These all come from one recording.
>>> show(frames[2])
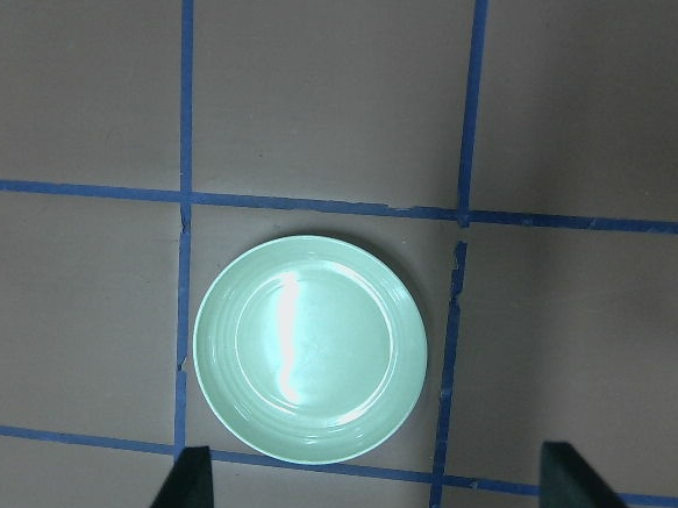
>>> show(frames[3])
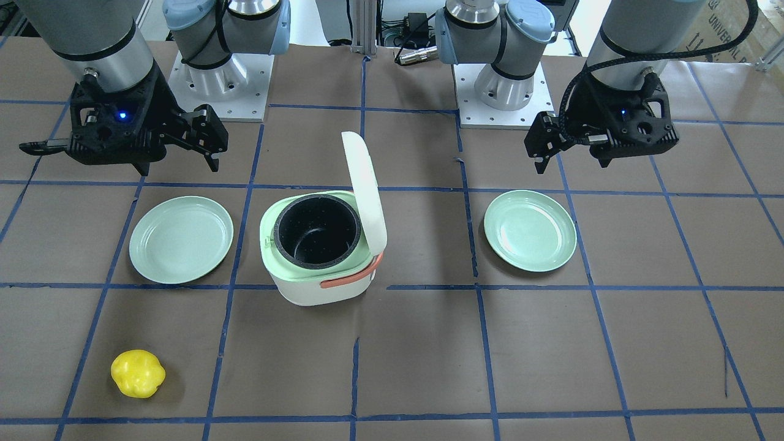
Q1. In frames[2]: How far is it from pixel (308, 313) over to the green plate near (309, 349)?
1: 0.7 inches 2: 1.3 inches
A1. 2

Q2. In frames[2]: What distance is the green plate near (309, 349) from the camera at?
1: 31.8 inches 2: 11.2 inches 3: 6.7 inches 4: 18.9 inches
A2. 4

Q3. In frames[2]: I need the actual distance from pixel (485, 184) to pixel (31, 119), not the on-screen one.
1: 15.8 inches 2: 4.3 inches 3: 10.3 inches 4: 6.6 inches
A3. 1

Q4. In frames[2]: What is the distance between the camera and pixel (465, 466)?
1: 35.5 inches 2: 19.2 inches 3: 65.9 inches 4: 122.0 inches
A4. 2

